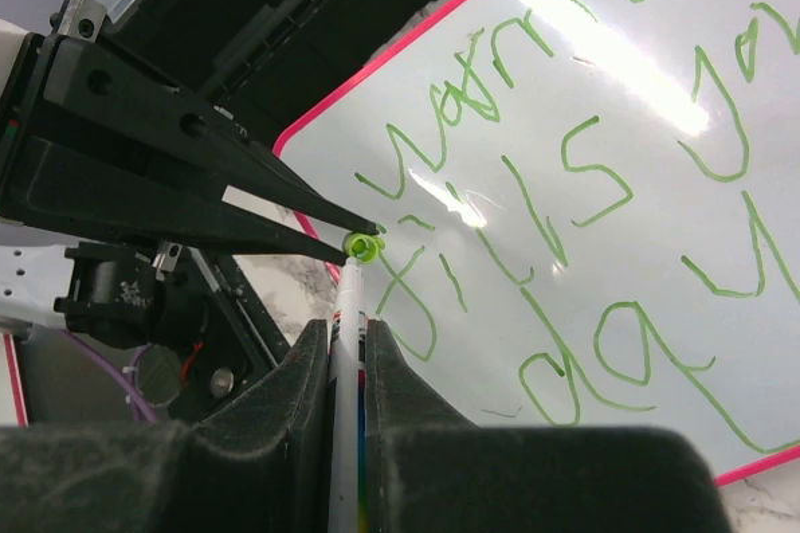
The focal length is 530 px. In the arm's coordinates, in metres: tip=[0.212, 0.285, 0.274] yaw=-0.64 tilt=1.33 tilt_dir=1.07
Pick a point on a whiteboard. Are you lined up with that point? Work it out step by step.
Whiteboard: pixel (572, 157)
Where the gripper would land if lowered vertically: (352, 331)
Offset right in the image ≈ 0.053 m
Offset up in the image ≈ 0.122 m
Image right, in the arm's axes = (cos(yaw), sin(yaw)) = (cos(-0.64), sin(-0.64)) = (0.802, -0.597)
Image up, in the arm's axes = (-sin(yaw), cos(yaw)) = (0.597, 0.802)
Move = offset right × image right + offset up × image up = 0.053 × (0.802, -0.597) + 0.122 × (0.597, 0.802) = (0.115, 0.066) m
Target = tip + move = (0.212, 0.285) + (0.115, 0.066) = (0.327, 0.351) m
Distance to move = √(0.115² + 0.066²) = 0.133 m
Lined up (within 0.02 m)? 0.133 ≥ 0.02, so no
